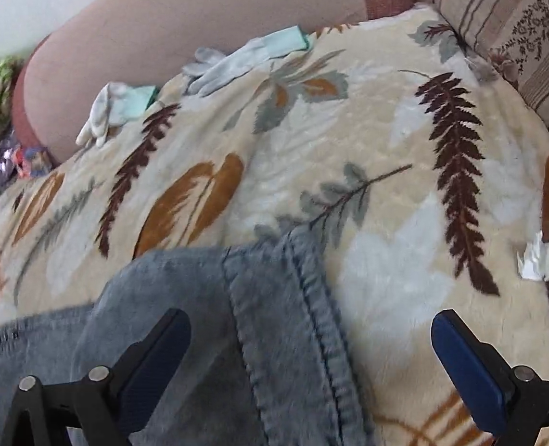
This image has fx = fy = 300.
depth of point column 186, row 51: 373 millimetres
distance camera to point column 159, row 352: 88 millimetres
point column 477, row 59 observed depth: 236 millimetres
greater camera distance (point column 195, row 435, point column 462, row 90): point column 462, row 90
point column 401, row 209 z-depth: 202 millimetres
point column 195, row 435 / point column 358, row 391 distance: 105 millimetres
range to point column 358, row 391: 148 millimetres
